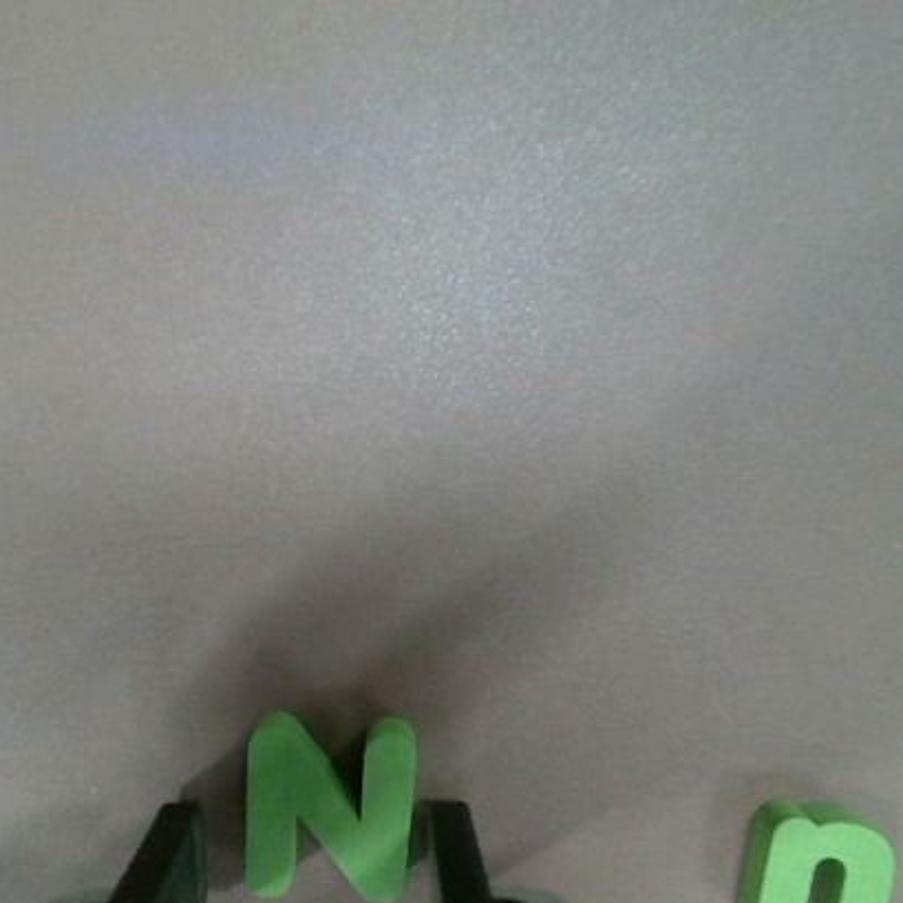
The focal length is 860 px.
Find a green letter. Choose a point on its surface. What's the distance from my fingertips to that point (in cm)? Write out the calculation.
Where the fingertips would meet: pixel (315, 844), depth ~ 16.4 cm
Green letter: pixel (294, 784), depth ~ 14.8 cm
Ahead = object depth - fingertip depth = 14.8 - 16.4 = -1.6 cm
Right of the fingertips ~ -0.2 cm
Down from the fingertips ~ -1.6 cm
Total distance = sqrt(ahead**2 + right**2 + down**2) = sqrt((-1.6)**2 + (-0.2)**2 + (-1.6)**2) = 2.3 cm
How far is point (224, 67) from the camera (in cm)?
14.0
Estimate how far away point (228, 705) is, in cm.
15.3
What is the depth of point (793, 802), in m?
0.16
